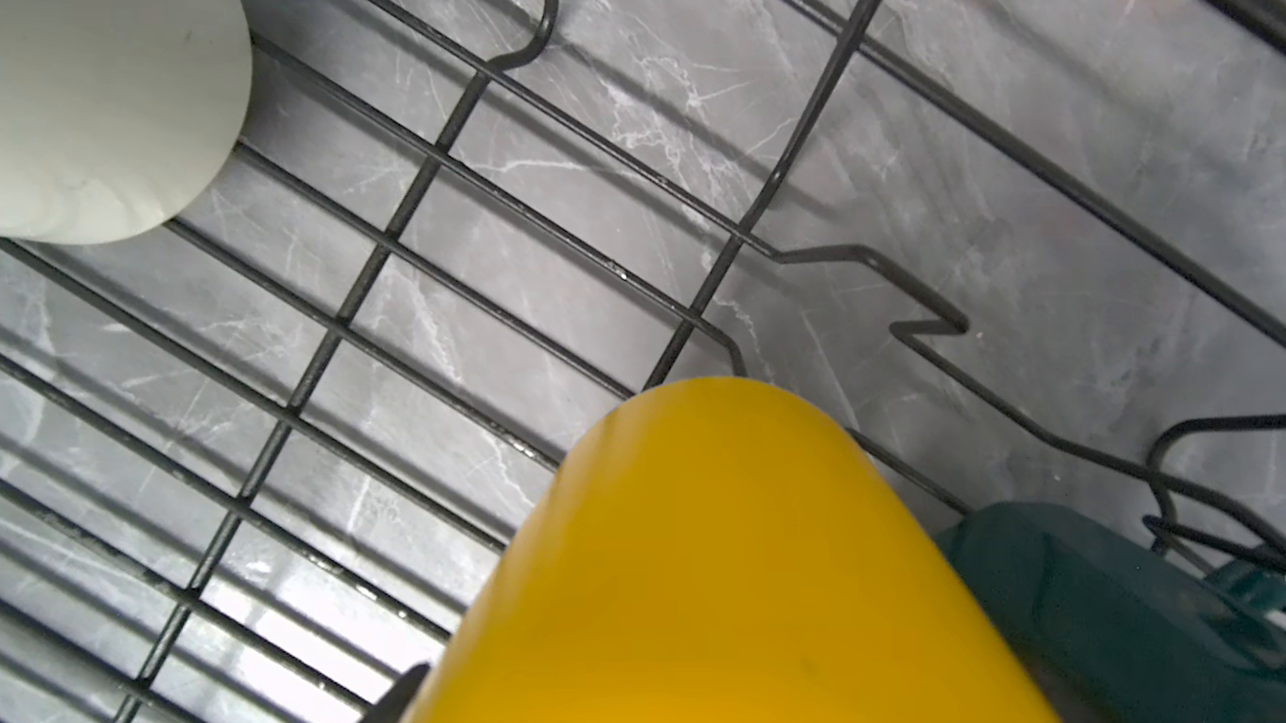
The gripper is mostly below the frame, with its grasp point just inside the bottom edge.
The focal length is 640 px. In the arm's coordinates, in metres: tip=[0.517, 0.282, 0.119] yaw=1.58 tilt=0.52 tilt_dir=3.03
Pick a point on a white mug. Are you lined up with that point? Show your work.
White mug: at (11, 28)
Going straight down, the gripper lands at: (687, 535)
Error right in the picture ≈ -0.121 m
Error up in the picture ≈ 0.099 m
Picture right, in the arm's axes = (cos(yaw), sin(yaw)) = (cos(1.58), sin(1.58)) = (-0.009, 1.000)
Picture up, in the arm's axes = (-sin(yaw), cos(yaw)) = (-1.000, -0.009)
Move = error right × picture right + error up × picture up = -0.121 × (-0.009, 1.000) + 0.099 × (-1.000, -0.009) = (-0.098, -0.122) m
Goal = tip + move = (0.517, 0.282) + (-0.098, -0.122) = (0.419, 0.160) m
Length of the move = √((-0.098)² + (-0.122)²) = 0.156 m
Lined up (within 0.02 m)? 0.156 ≥ 0.02, so no
